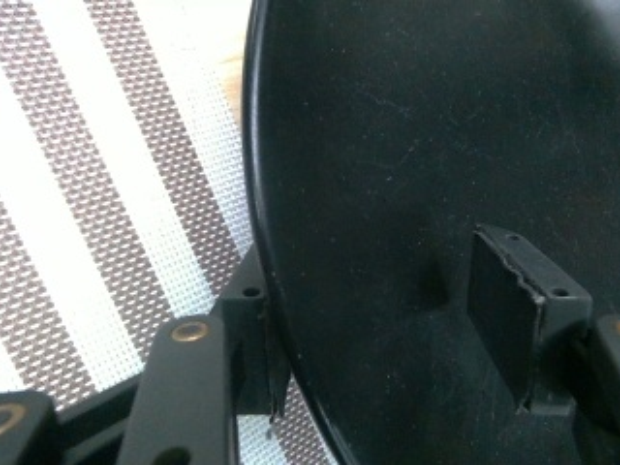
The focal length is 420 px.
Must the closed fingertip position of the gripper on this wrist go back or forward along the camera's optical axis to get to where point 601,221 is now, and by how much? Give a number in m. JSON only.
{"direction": "forward", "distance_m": 0.052}

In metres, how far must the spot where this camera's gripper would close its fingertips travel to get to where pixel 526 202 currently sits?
0.07

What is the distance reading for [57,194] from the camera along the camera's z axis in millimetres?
106

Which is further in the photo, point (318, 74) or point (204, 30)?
point (204, 30)

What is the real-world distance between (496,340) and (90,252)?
3.84 inches

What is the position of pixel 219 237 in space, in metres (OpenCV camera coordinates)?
(-0.025, 0.001, 0.123)

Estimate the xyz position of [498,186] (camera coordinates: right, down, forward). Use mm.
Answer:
(65, -16, 138)

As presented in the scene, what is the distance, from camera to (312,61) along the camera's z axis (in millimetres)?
89

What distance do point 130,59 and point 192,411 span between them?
0.327ft

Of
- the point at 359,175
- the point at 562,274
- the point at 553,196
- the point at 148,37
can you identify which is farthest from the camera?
the point at 553,196

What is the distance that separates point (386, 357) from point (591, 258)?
120 millimetres

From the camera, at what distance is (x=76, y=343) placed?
4.16 inches

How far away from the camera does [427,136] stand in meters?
0.12

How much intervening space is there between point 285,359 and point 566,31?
17.8 cm

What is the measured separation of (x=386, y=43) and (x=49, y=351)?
110mm

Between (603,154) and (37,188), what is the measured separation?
203mm

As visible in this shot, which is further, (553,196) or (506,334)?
(553,196)

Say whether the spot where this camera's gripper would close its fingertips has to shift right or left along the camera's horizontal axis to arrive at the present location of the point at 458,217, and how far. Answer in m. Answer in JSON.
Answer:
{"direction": "right", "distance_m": 0.024}

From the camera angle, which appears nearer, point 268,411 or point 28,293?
point 268,411

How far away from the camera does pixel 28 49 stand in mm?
106

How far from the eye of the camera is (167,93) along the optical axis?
120 millimetres

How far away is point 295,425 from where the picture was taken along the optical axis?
0.13 metres

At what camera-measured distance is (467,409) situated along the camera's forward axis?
4.12 inches

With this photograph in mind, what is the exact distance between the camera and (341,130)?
9.4 centimetres

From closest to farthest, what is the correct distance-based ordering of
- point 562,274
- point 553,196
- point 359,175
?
1. point 562,274
2. point 359,175
3. point 553,196

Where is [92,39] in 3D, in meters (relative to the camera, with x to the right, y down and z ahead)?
(-0.056, -0.050, 0.113)

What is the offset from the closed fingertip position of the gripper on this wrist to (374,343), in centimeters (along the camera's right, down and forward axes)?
(-0.5, 1.7, -2.0)
